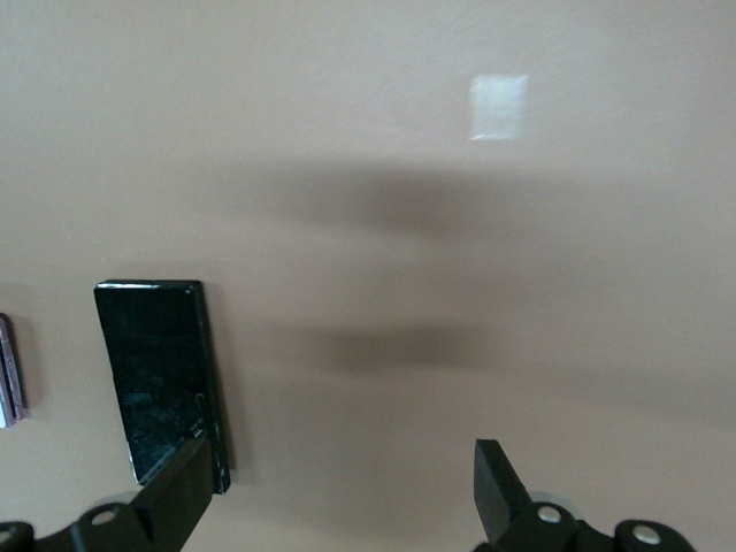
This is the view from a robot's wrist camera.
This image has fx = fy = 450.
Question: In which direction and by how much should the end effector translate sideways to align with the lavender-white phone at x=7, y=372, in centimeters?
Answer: Roughly 25.1 centimeters to the left.

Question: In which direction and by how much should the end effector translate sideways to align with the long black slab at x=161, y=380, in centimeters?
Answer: Roughly 13.2 centimeters to the left.

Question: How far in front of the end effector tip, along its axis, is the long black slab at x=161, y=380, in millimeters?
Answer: Roughly 135 millimeters ahead of the tips.

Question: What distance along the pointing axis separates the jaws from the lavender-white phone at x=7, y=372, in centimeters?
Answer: 15.1 centimeters forward.

